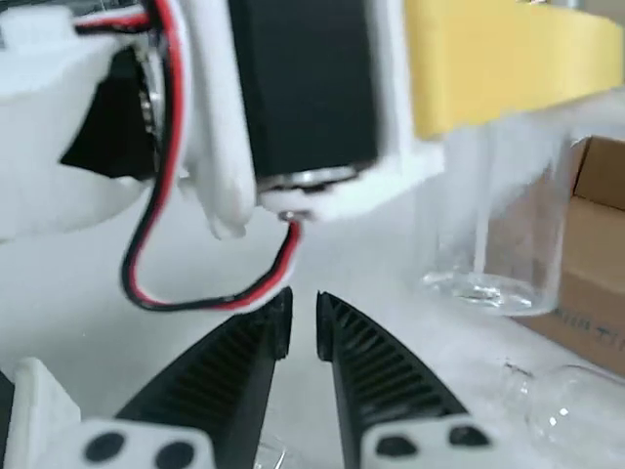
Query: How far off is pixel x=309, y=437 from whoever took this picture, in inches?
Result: 8.8 in.
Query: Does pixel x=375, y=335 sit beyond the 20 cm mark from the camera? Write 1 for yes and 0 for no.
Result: 0
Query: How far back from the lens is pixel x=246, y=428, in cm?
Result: 9.4 cm.
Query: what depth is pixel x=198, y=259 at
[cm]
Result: 33.4 cm.
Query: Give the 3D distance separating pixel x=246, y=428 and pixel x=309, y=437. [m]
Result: 0.143 m.
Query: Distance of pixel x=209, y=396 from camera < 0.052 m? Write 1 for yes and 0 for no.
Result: 0
